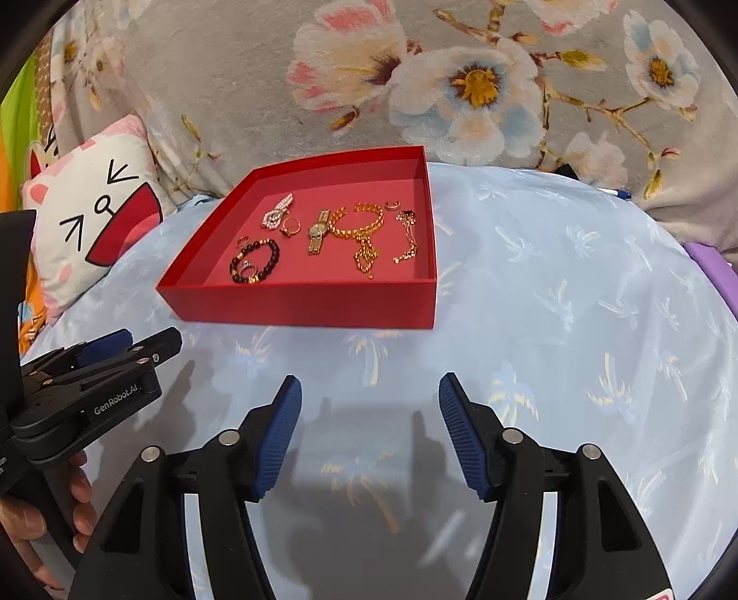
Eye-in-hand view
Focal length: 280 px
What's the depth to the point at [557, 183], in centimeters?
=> 30.0
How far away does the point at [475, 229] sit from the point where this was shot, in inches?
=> 10.5
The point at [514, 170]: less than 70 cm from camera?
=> Yes
